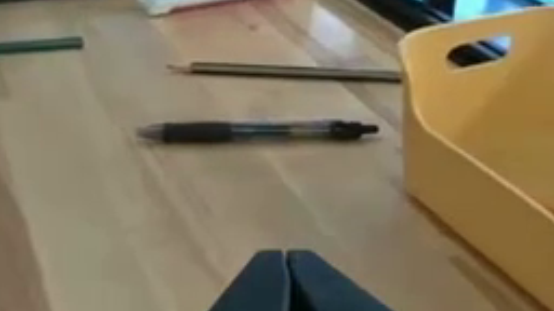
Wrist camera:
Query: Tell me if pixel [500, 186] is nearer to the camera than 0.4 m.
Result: yes
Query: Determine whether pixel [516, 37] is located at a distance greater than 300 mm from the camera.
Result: yes
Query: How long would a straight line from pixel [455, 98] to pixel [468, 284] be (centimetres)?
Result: About 11.2 cm.
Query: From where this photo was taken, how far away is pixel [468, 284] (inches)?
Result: I'd say 12.8 in.
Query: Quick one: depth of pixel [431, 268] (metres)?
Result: Around 0.332 m.
